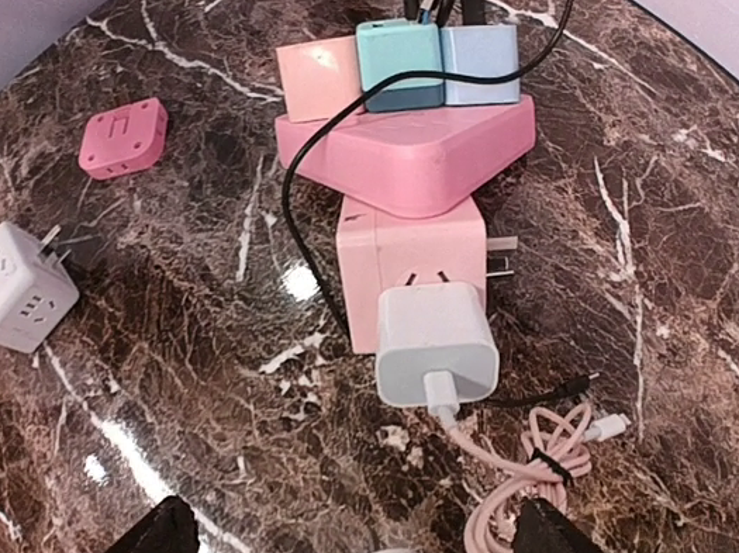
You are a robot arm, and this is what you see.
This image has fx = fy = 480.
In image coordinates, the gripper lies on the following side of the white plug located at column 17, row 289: right.
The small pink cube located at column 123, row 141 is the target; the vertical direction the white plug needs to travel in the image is up.
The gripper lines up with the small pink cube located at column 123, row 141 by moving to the left.
